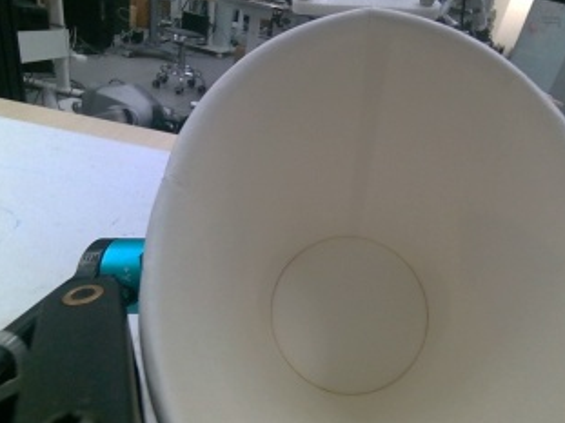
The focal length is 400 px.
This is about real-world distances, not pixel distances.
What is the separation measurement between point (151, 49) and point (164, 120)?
2.328 metres

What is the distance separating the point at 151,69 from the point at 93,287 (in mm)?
3766

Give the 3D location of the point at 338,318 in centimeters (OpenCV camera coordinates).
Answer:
(1.5, 2.9, 10.6)

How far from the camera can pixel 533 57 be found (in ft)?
12.960

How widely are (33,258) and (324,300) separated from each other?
290mm

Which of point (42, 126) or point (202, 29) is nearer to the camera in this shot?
point (42, 126)

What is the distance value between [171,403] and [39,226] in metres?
0.346

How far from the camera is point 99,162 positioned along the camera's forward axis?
474 millimetres

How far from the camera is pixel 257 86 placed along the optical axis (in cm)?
8.2

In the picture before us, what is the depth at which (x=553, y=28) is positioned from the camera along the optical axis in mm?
3807

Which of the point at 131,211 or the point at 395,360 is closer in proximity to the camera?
the point at 395,360

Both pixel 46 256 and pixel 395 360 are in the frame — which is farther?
pixel 46 256

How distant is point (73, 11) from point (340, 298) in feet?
12.975

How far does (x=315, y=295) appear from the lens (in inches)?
4.22

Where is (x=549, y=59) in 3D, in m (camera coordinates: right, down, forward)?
(2.815, -1.612, 3.905)

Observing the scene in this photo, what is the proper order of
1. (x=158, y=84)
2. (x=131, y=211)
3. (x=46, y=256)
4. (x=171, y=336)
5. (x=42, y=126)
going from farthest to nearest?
(x=158, y=84) > (x=42, y=126) > (x=131, y=211) > (x=46, y=256) > (x=171, y=336)

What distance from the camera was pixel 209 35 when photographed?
405.6 centimetres

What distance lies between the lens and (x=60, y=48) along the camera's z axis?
2.309 m

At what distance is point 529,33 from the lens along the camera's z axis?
12.771ft

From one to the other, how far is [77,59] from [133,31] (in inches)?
29.16

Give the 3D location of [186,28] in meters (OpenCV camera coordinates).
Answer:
(-0.936, -1.803, 3.959)

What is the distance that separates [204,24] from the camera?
3.992m

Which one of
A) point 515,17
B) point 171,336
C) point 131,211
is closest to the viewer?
point 171,336
